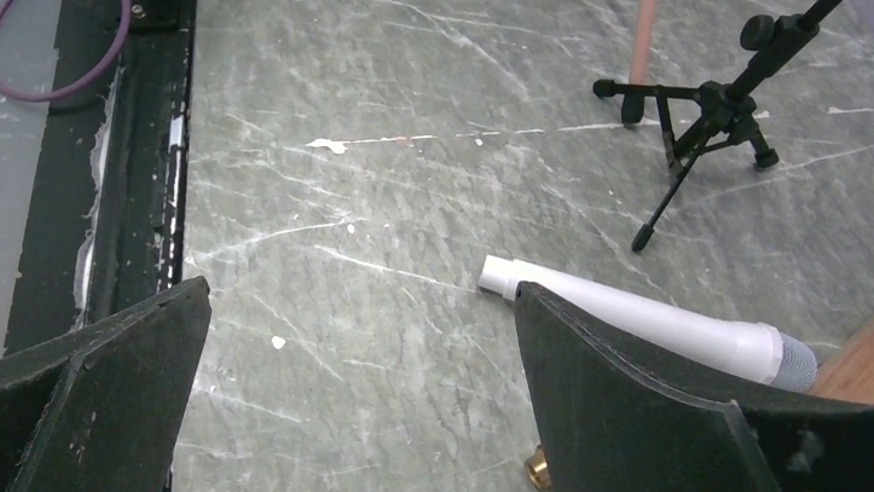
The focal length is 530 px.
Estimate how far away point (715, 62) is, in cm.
52.5
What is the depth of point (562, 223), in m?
0.439
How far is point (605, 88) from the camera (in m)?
0.486
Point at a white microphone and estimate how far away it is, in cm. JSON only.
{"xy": [747, 349], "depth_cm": 35.5}
